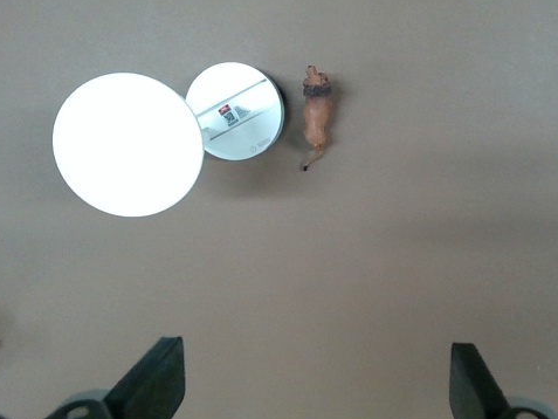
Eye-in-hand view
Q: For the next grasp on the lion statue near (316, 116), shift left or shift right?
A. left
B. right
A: A
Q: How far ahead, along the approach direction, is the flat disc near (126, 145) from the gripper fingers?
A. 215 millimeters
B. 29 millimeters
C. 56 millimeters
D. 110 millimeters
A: A
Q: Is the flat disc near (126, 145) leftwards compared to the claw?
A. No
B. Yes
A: B
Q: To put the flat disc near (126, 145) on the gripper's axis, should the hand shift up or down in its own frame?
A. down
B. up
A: B
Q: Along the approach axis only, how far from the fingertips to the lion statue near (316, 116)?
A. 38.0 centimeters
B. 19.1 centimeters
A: A
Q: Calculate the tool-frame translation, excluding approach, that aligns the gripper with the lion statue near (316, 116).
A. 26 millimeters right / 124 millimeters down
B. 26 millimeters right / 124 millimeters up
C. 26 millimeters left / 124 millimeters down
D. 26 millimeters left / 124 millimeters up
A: D
